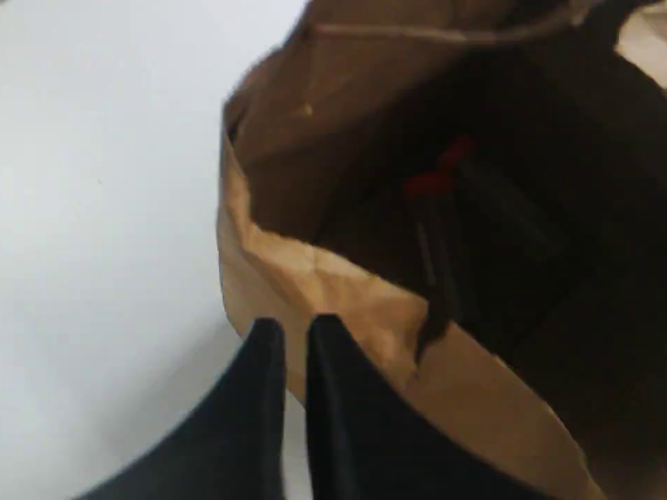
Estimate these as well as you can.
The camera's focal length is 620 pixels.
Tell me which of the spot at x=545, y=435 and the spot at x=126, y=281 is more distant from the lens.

I think the spot at x=126, y=281.

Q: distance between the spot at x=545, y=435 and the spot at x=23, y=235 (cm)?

My estimate is 36.8 cm.

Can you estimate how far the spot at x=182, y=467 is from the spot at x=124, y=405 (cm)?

Estimated: 36.3 cm.

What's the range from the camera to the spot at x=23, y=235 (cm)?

41.9 cm from the camera.

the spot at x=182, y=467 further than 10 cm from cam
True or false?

false

